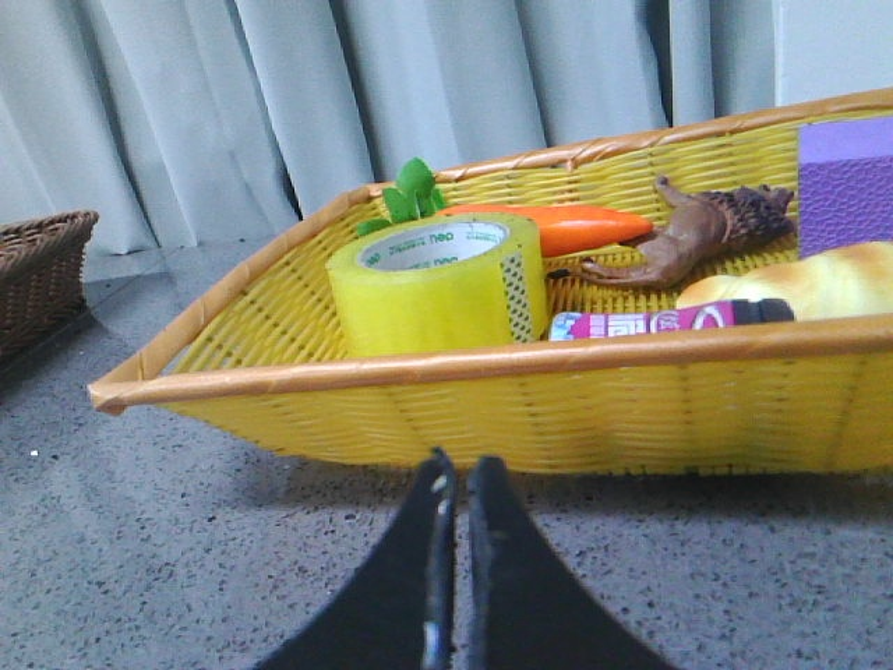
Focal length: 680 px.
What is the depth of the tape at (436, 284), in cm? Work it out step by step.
True span ≈ 10.5 cm
Edge pixels: (334, 295), (544, 272)
Span in pixels = √((544 − 334)² + (295 − 272)²) = 211 px
Depth = focal length × true span ÷ span in pixels = 680 × 10.5 ÷ 211 = 33.8 cm
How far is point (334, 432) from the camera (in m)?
0.249
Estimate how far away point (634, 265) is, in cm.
40.3
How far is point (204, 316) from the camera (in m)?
0.310
